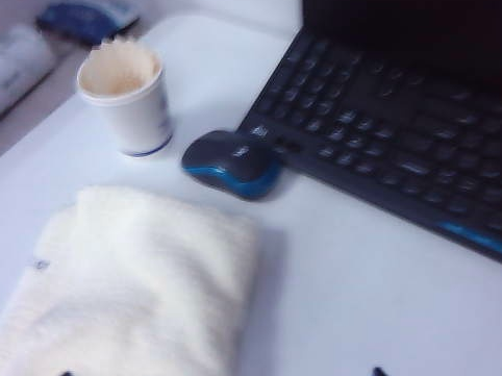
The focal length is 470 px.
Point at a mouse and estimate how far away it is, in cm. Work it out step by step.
Pixel: (231, 163)
Endpoints: (190, 145), (277, 179)
Apparent size = sqrt((277 - 190)**2 + (179 - 145)**2) = 93 px
True size ~ 8.6 cm
Distance from the camera = focal length * true size / apparent size = 470 * 8.6 / 93 = 43.5 cm
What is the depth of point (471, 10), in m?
0.372
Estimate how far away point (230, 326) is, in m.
0.336
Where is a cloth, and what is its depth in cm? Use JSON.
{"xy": [126, 308], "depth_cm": 32.8}
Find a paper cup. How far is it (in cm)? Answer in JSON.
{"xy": [126, 99], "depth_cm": 39.3}
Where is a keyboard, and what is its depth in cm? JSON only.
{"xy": [434, 167], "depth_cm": 39.7}
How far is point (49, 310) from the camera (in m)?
0.341
